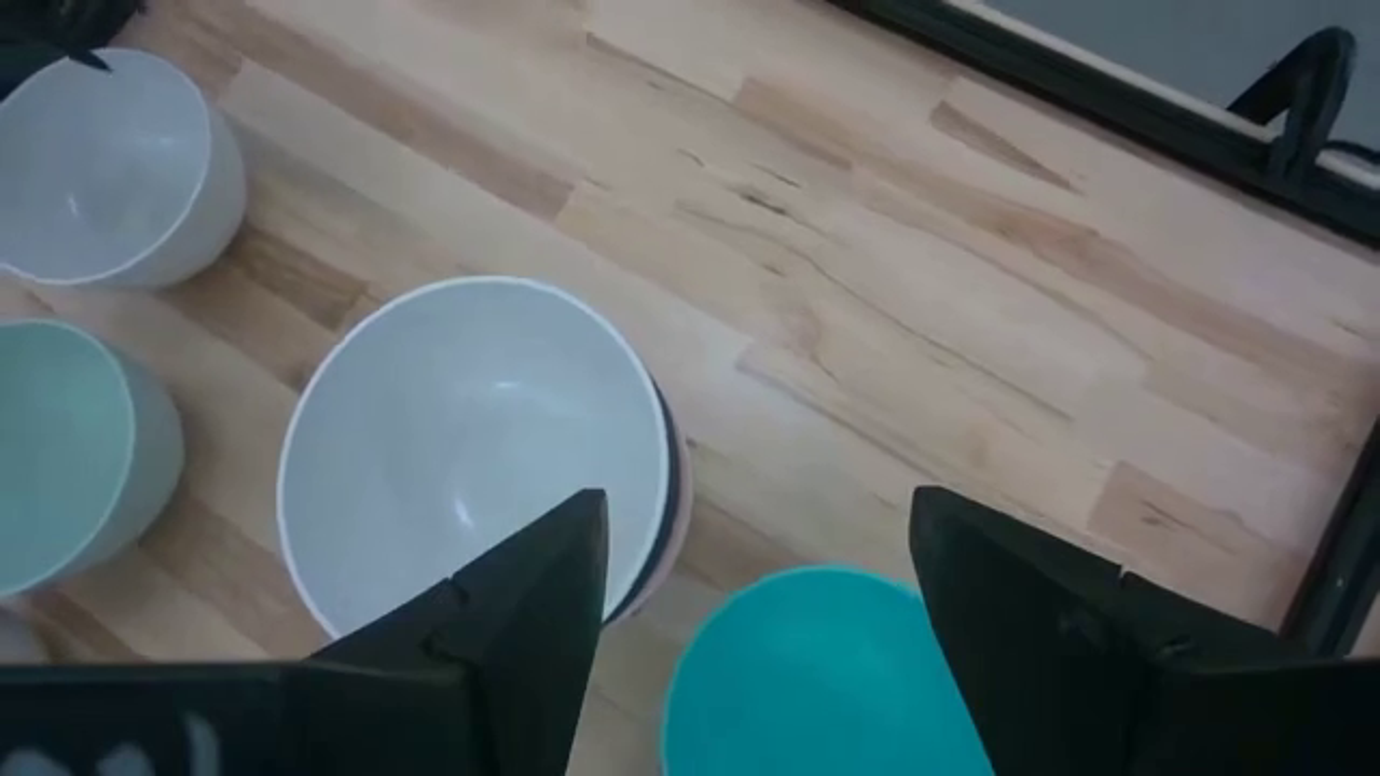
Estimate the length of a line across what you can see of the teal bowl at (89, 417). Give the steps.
Real size ~ 12.6 cm
Opposite edges: (91, 335), (91, 563)
Apparent size = 563 - 335 = 228 px
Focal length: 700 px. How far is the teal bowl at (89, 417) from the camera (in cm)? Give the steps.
Depth = focal length * real size / apparent size = 700 * 12.6 / 228 = 38.7 cm
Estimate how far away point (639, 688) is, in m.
0.390
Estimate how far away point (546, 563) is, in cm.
7.8
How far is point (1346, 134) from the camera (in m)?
0.388
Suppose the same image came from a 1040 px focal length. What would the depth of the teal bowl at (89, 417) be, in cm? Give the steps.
Depth = focal length * real size / apparent size = 1040 * 12.6 / 228 = 57.5 cm
